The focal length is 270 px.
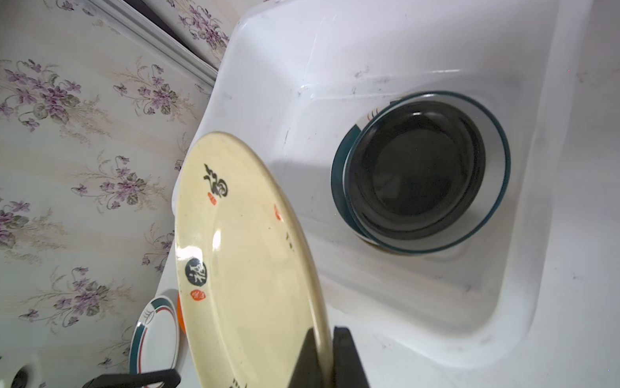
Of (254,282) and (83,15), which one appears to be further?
(83,15)

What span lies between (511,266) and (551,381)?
163 mm

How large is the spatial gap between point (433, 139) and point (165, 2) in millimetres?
638

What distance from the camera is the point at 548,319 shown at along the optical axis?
23.2 cm

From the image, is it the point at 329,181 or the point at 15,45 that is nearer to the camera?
the point at 329,181

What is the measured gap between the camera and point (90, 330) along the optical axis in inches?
23.95

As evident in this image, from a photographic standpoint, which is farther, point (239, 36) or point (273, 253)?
point (239, 36)

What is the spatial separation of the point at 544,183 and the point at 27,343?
0.83m

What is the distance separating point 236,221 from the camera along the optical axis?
0.16 meters

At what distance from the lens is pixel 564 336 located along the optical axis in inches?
8.78

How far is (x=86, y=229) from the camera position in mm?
588

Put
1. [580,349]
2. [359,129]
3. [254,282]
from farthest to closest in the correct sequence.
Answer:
[359,129]
[580,349]
[254,282]

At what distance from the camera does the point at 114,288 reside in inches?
25.01

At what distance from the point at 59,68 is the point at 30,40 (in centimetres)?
5.1

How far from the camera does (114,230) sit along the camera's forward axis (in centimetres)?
62.3

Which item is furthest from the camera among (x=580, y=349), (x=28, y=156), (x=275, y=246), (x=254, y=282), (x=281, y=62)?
(x=28, y=156)

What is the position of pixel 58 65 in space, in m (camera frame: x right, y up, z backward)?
(-0.482, 0.229, -0.529)

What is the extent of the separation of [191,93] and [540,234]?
2.558 feet

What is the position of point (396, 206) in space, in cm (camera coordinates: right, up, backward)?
(10.0, -1.3, -29.9)

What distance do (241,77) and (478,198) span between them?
0.39 metres

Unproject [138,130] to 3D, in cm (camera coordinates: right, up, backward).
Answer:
(-40.1, 14.0, -64.1)

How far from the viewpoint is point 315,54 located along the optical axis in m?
0.44

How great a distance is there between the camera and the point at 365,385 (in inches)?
2.56
